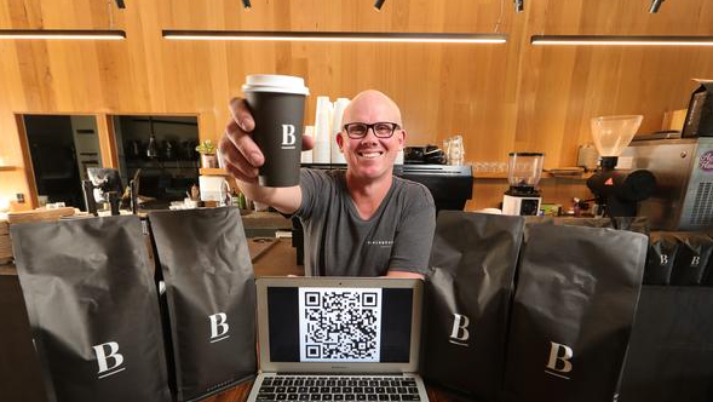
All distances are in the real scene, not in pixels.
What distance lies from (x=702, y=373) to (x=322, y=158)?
99.9 inches

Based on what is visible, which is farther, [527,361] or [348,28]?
[348,28]

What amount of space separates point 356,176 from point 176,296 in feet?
2.49

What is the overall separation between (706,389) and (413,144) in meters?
3.09

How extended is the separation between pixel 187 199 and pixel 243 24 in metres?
2.29

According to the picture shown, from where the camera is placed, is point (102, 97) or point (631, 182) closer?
point (631, 182)

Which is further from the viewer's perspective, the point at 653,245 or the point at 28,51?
the point at 28,51

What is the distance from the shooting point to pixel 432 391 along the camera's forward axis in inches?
27.7

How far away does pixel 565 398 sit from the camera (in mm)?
574

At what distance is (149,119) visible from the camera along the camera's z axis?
13.2 ft

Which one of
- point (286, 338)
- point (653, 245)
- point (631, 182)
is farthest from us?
point (631, 182)

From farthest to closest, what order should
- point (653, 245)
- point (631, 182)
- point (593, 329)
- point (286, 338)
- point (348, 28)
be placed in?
point (348, 28) → point (631, 182) → point (653, 245) → point (286, 338) → point (593, 329)

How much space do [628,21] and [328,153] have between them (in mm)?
4178

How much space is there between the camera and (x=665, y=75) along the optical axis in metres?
3.69

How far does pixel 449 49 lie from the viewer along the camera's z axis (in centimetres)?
363

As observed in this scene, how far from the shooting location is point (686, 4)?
3.56 meters

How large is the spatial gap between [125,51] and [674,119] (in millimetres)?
6649

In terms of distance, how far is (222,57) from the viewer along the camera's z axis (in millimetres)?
3690

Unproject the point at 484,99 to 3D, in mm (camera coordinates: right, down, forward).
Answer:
(1625, -1284, 3767)

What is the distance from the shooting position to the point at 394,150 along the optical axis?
3.92 feet

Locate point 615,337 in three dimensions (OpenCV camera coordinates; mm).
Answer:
(467, 245, 543)

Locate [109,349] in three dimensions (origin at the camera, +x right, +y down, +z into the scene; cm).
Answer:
(-47, 28, 58)

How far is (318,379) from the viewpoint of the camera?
712 millimetres
